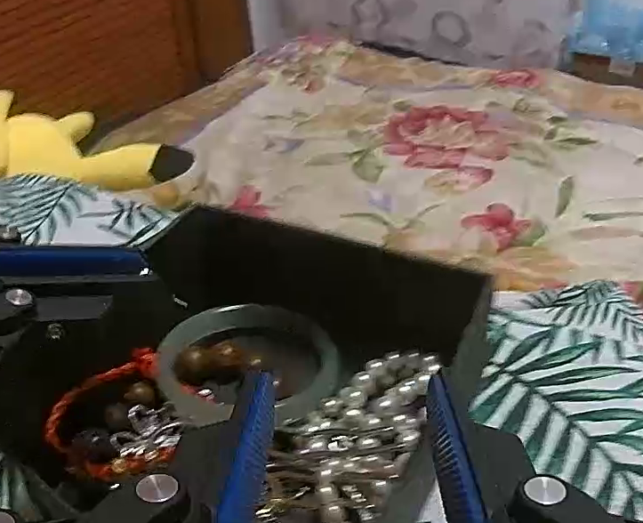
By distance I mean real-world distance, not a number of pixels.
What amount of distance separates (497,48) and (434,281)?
192.9 centimetres

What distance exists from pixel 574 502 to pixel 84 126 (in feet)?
3.12

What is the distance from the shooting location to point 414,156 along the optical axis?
0.94 metres

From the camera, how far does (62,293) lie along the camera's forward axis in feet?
0.47

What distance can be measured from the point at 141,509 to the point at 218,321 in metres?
0.16

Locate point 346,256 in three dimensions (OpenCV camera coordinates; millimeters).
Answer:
(9, -2, 195)

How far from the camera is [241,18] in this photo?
2.19 meters

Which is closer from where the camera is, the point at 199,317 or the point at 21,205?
the point at 199,317

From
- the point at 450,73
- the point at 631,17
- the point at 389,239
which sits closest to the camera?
the point at 389,239

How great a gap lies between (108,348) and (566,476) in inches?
6.85

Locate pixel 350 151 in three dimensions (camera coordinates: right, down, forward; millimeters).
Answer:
(52, -198, 978)

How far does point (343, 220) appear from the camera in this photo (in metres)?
0.79

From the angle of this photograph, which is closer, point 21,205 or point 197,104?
point 21,205

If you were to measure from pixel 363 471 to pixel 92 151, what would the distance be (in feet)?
3.01

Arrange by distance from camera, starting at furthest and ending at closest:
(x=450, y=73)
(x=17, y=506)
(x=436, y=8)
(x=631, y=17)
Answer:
(x=436, y=8) → (x=631, y=17) → (x=450, y=73) → (x=17, y=506)

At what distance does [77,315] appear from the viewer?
136mm

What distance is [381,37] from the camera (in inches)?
80.24

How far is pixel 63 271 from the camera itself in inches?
5.98

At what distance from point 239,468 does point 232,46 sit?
2.33 m

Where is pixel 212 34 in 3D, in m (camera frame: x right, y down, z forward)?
(-0.296, -0.605, 1.360)

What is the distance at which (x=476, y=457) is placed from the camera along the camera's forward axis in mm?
90

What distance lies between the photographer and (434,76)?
1240 millimetres

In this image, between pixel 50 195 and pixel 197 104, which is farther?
pixel 197 104
